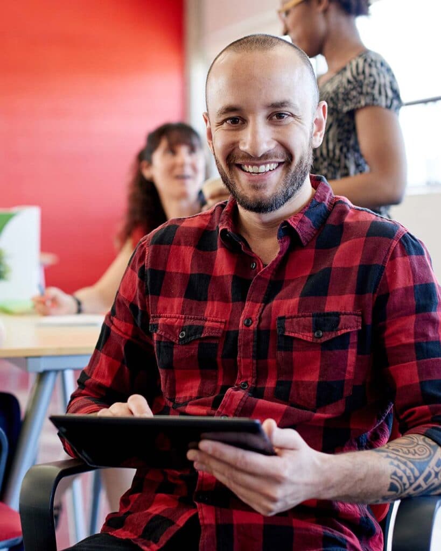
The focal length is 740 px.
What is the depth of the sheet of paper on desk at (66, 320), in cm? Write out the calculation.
Endpoints: (37, 320), (103, 320)
Actual size ≈ 22.5 cm
Size in the image = 103 - 37 = 66 px
Distance = focal length * actual size / size in the image = 740 * 22.5 / 66 = 252.3 cm
